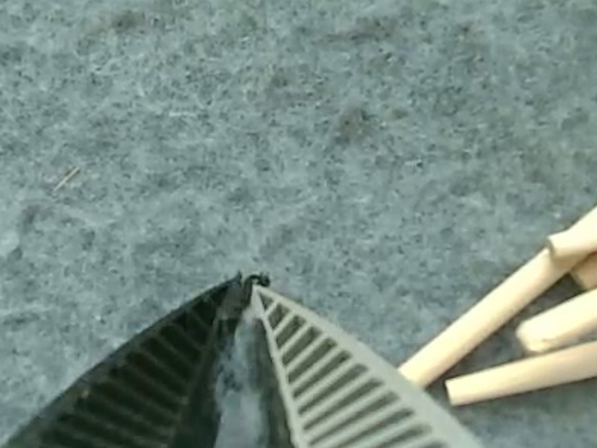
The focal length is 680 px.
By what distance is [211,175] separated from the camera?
133 millimetres

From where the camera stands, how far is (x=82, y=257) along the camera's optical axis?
134 millimetres

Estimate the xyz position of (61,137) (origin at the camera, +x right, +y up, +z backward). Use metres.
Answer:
(-0.048, 0.017, -0.136)

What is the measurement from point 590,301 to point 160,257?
0.252 feet

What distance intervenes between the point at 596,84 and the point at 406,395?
0.072m

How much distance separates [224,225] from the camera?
13.2 cm

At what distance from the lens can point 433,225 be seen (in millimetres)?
130

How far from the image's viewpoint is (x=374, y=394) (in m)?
0.096

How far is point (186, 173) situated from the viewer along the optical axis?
0.133 meters

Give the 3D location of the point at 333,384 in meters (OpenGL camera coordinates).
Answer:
(0.005, -0.023, -0.099)

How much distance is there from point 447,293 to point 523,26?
5.2 centimetres

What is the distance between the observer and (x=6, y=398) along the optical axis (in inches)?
5.29

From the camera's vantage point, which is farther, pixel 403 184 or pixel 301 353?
pixel 403 184

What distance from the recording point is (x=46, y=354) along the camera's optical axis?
5.28 inches

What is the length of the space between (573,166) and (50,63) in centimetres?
10.3

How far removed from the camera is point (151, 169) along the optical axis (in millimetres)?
134

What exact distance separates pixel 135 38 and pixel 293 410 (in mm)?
81

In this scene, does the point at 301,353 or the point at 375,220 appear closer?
the point at 301,353

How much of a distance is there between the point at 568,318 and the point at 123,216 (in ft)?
0.270

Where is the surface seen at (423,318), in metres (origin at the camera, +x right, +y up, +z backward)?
(0.023, -0.017, -0.129)
